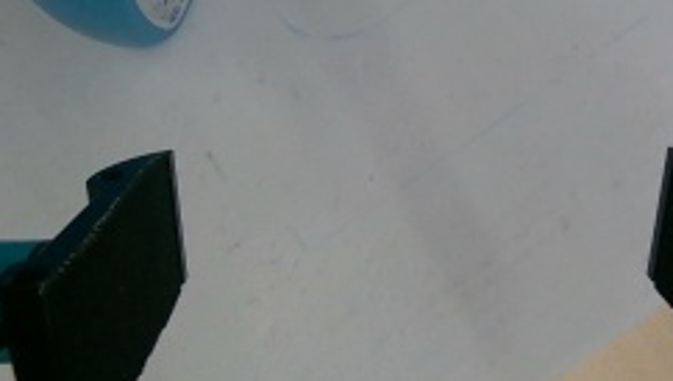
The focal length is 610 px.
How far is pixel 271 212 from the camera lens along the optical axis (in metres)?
0.290

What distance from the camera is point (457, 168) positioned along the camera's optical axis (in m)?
0.290

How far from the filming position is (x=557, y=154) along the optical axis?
29.2cm

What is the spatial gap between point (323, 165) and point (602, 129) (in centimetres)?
13.7

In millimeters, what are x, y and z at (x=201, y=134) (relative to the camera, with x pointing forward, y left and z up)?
(285, 63, 26)

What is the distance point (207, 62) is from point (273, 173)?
6.1 cm

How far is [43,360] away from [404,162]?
0.773 ft

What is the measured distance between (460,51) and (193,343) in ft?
0.619

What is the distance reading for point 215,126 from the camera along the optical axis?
0.285m

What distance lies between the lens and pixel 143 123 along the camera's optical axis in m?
0.283

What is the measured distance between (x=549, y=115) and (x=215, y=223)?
0.169m

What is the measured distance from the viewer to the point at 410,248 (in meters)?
0.294

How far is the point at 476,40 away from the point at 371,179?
0.084m

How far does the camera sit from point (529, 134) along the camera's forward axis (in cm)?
29.0

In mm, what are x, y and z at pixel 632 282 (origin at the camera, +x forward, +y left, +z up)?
(300, -147, -45)

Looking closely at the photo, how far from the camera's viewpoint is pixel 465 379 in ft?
0.989

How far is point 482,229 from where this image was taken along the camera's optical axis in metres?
0.294

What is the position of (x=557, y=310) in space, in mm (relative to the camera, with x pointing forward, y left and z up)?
(300, -109, -59)

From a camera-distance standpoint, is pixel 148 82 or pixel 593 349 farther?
pixel 593 349
